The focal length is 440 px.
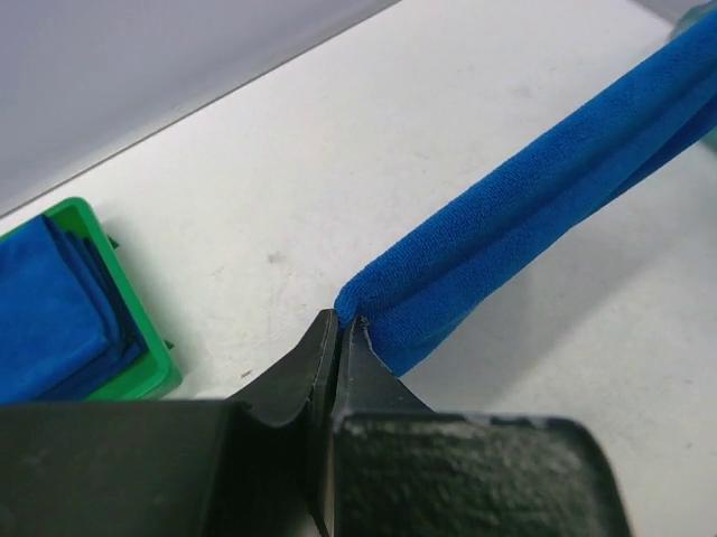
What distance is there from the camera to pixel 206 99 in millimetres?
612

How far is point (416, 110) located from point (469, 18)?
191 millimetres

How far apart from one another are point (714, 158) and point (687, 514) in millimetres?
384

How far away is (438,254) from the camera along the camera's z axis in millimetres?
150

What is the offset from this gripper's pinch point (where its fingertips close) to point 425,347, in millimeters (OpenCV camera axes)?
(29, 9, 5)

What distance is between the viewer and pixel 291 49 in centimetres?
63.5

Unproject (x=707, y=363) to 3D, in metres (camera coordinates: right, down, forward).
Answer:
(0.330, 0.084, 0.409)

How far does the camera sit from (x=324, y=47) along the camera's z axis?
2.063 ft

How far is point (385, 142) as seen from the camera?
0.548 m

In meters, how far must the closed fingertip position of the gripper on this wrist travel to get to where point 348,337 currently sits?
0.031

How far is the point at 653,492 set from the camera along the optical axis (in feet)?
1.214

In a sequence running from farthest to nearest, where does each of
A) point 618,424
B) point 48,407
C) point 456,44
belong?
point 456,44, point 618,424, point 48,407

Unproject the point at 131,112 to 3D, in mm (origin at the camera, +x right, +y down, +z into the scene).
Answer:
(-303, -217, 588)

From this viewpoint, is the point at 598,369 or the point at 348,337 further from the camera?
the point at 598,369

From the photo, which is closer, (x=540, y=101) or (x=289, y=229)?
(x=289, y=229)

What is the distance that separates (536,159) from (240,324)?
364mm

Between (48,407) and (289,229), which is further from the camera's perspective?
(289,229)

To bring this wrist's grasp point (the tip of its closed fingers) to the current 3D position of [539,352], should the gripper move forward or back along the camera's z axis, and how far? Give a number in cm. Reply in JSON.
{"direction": "forward", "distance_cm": 27.6}

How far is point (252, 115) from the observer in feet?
1.919

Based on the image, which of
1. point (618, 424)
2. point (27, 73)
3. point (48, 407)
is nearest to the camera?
point (48, 407)

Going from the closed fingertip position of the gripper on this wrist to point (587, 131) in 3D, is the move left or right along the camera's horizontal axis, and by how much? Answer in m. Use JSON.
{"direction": "right", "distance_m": 0.099}

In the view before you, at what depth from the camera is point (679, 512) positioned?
0.363 metres

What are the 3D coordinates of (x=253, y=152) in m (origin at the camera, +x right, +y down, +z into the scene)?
(-0.130, -0.154, 0.559)

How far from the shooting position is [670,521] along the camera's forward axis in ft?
1.184

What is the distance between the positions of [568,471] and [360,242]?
1.524 ft

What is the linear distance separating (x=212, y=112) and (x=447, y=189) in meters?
0.335

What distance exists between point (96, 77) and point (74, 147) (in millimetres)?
104
